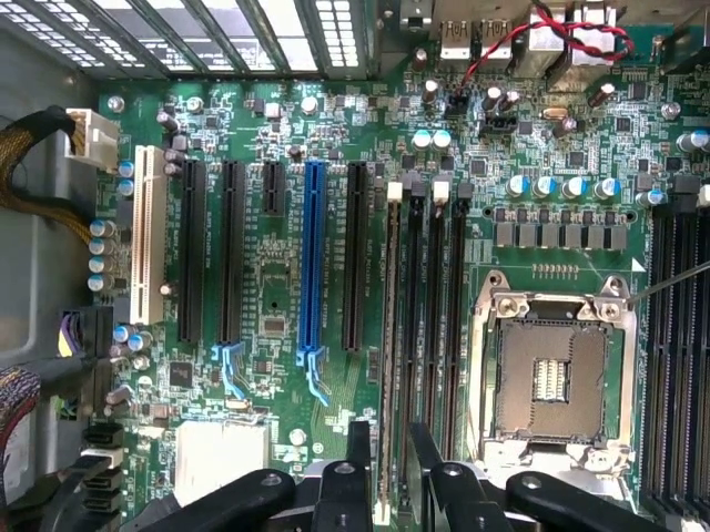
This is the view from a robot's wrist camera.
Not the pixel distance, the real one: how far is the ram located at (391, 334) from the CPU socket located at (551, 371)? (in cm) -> 7.9
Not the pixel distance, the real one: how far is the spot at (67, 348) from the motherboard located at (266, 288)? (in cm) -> 9.0
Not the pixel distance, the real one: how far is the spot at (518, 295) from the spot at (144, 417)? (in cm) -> 19.8
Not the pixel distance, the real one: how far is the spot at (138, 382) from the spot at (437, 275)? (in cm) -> 16.3
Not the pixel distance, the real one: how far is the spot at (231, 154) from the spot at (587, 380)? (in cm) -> 20.7
